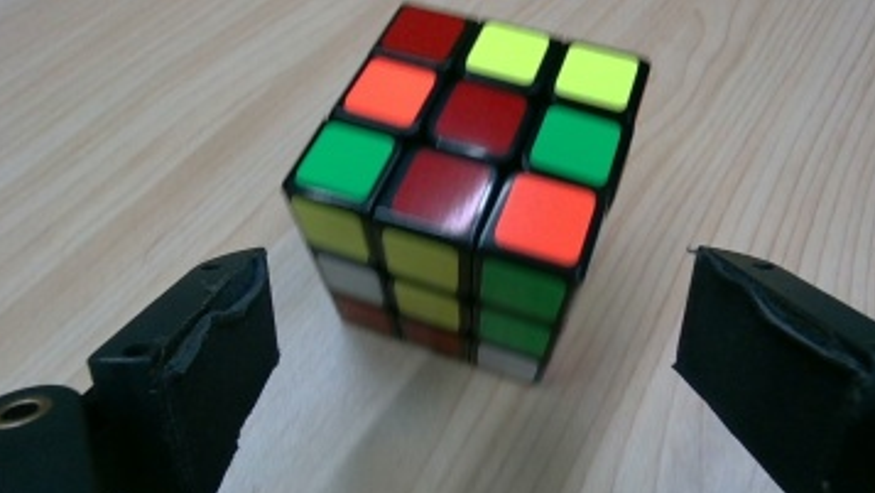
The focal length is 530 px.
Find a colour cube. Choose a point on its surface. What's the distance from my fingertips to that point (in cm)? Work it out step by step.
Where the fingertips would meet: at (488, 301), depth: about 11.2 cm
Colour cube: at (449, 187), depth: about 9.6 cm
Forward = object depth - fingertip depth = 9.6 - 11.2 = -1.6 cm
Right of the fingertips: about -0.8 cm
Down from the fingertips: about -2.1 cm
Total distance = sqrt(forward^2 + right^2 + down^2) = sqrt((-1.6)^2 + (-0.8)^2 + (-2.1)^2) = 2.8 cm
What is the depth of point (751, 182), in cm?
16.5
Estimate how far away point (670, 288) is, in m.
0.149
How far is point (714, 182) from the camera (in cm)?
16.5
